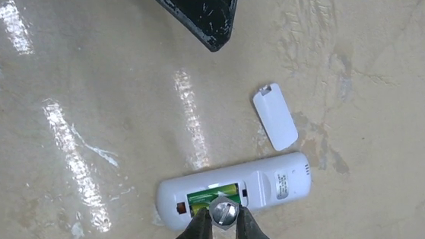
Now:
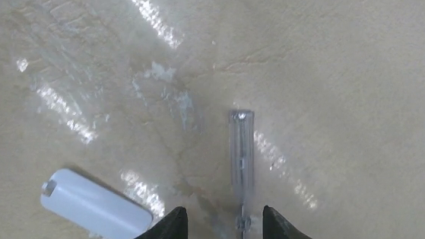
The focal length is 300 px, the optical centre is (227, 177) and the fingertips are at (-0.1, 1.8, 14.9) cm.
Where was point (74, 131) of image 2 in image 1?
[288, 65]
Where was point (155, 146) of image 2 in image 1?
[320, 98]
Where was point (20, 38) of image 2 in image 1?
out of view
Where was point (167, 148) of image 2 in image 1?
[325, 102]
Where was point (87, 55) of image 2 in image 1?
[318, 29]
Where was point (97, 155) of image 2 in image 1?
[291, 86]
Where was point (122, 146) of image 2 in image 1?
[305, 88]
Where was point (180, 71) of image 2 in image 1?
[353, 65]
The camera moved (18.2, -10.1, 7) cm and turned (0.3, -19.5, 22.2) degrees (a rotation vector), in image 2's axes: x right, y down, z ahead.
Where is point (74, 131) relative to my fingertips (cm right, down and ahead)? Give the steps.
Same point in image 1: (288, 65)
Lens distortion: small
With the camera's turn undone = (288, 65) rotated by (-0.3, 19.5, -22.2) degrees = (348, 17)
Shift in x = 348 − 74 = 274 px
Pixels from centre = 348 − 227 = 121 px
Depth = (focal length × move right − pixels from centre × move ahead) ÷ shift = (300 × 18.2 − 121 × 7) ÷ 274 = (5460 − 847) ÷ 274 = 4613 ÷ 274 = 16.8 cm
Right of the camera = (x − centre x) × depth ÷ focal length = (74 − 227) × 16.8 ÷ 300 = -8.6 cm
Down from the camera = (y − centre y) × depth ÷ focal length = (131 − 177) × 16.8 ÷ 300 = -2.6 cm
Offset = (right, down, depth) − fingertips = (-8.6, -2.6, 16.8) − (-0.1, 1.8, 14.9) = (-8.5, -4.4, 1.9) cm
Is that point where the fingertips would close? no
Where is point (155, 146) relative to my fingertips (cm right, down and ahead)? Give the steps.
Same point in image 1: (320, 98)
Lens distortion: small
With the camera's turn undone = (320, 98) rotated by (-0.3, 19.5, -22.2) degrees = (401, 31)
Shift in x = 401 − 155 = 246 px
Pixels from centre = 401 − 227 = 174 px
Depth = (focal length × move right − pixels from centre × move ahead) ÷ shift = (300 × 18.2 − 174 × 7) ÷ 246 = (5460 − 1218) ÷ 246 = 4242 ÷ 246 = 17.2 cm
Right of the camera = (x − centre x) × depth ÷ focal length = (155 − 227) × 17.2 ÷ 300 = -4.1 cm
Down from the camera = (y − centre y) × depth ÷ focal length = (146 − 177) × 17.2 ÷ 300 = -1.8 cm
Offset = (right, down, depth) − fingertips = (-4.1, -1.8, 17.2) − (-0.1, 1.8, 14.9) = (-4.0, -3.6, 2.3) cm
Is that point where the fingertips would close? no
